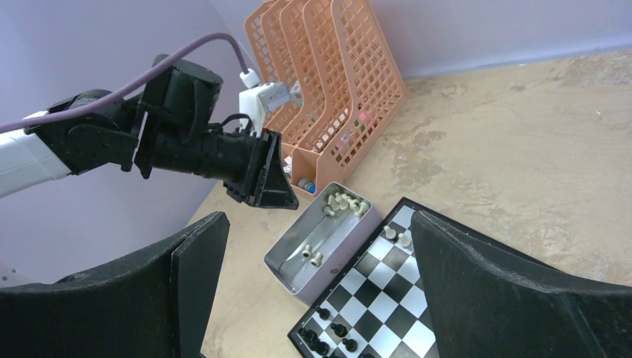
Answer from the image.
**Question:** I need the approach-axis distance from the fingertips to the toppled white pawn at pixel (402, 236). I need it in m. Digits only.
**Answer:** 0.157

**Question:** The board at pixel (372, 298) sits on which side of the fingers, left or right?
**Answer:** right

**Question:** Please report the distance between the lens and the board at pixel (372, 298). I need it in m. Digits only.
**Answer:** 0.450

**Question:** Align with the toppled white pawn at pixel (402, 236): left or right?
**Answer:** right

